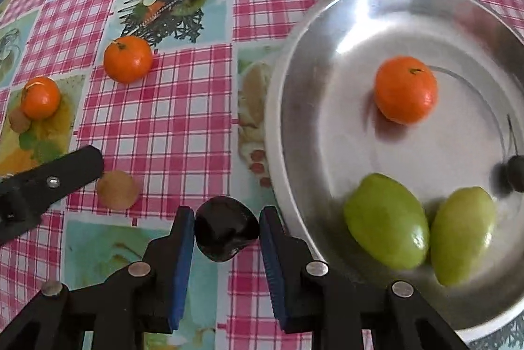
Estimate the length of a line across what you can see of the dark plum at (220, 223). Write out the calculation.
Physical span ~ 2.7 cm
Endpoints: (204, 202), (240, 250)
Span in the image = sqrt((240 - 204)**2 + (250 - 202)**2) = 60 px
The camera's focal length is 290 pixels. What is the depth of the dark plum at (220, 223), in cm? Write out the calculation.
Distance = focal length * physical span / span in the image = 290 * 2.7 / 60 = 13.1 cm
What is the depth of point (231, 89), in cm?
19.2
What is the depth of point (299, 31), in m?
0.16
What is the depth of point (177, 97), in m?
0.20
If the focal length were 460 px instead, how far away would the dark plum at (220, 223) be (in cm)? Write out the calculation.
Distance = focal length * physical span / span in the image = 460 * 2.7 / 60 = 20.7 cm
